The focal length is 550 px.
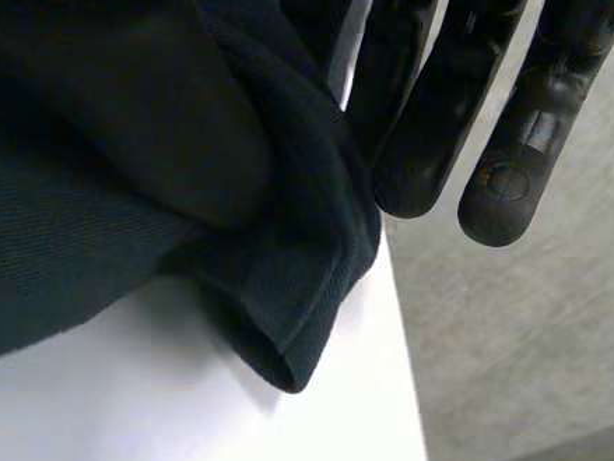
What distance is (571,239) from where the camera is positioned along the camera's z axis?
0.700m

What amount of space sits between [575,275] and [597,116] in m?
0.245

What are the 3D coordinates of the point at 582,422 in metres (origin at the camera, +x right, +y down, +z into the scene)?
(0.492, 0.344, 0.962)

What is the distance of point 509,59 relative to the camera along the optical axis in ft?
1.812

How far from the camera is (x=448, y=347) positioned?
32.68 inches

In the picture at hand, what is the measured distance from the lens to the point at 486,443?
3.287 ft

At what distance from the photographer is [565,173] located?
63.9 centimetres

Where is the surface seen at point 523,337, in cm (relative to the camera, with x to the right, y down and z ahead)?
(32.8, 16.2, 82.0)

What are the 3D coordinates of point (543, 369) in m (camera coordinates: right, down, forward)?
(0.379, 0.223, 0.867)

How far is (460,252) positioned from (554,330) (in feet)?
0.751

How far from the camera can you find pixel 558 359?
0.852 m

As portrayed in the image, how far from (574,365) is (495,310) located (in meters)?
0.201

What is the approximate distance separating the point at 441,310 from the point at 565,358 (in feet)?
0.798

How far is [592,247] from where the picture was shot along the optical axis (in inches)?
27.98

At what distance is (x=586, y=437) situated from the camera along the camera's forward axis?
99.4 centimetres

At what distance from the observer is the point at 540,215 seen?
678 millimetres
